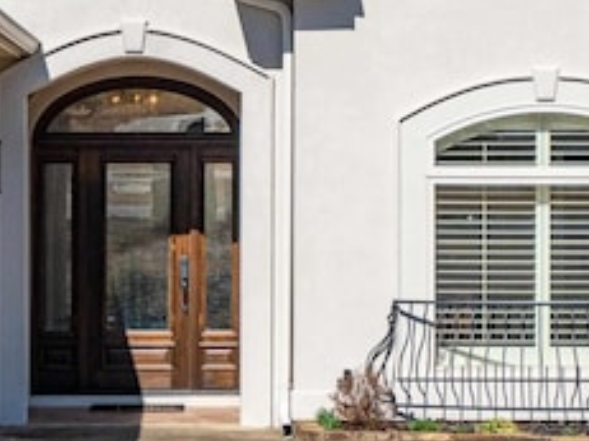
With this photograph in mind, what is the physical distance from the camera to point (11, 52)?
1280 cm

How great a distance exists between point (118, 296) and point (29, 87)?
2.24m

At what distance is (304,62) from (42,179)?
2848 millimetres

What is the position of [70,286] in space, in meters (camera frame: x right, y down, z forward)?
(-2.00, 0.59, 14.89)

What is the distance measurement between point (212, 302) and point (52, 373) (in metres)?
1.58

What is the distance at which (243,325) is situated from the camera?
13.9 m

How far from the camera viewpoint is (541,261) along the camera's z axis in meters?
13.7

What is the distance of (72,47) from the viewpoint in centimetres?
1376

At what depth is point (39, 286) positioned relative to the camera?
14.8m

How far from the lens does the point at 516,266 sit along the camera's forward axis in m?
13.7

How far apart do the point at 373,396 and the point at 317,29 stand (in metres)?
2.94

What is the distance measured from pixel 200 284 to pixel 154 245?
1.76 feet

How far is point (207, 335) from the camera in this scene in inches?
592

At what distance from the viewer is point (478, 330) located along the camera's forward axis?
539 inches

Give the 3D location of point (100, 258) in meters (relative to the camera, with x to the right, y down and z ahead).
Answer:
(-1.73, 0.34, 14.95)

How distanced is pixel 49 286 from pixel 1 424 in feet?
4.94

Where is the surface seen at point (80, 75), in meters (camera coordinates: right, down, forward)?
(-1.85, -1.26, 14.40)

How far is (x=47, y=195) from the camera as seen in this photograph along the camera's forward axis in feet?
48.7
